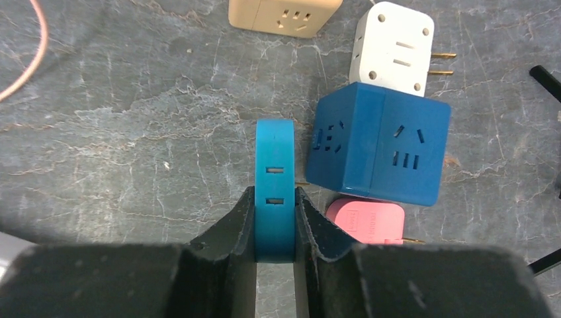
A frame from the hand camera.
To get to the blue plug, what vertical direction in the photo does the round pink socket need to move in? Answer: Up.
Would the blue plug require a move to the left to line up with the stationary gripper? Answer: Yes.
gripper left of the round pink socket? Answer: Yes.
